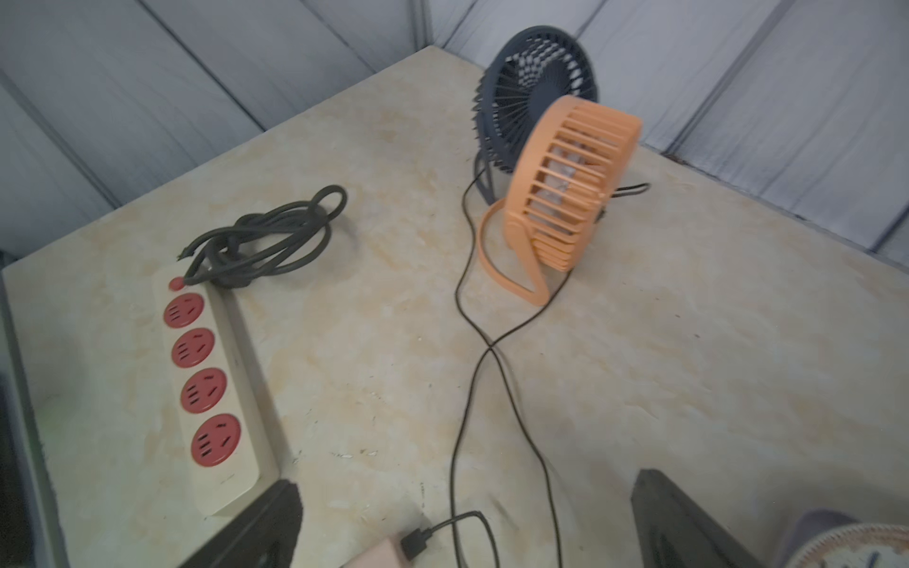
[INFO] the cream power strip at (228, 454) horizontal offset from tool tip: 17.4 centimeters to the left
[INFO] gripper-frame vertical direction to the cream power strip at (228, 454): down
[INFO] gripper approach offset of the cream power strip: 10.5 centimeters
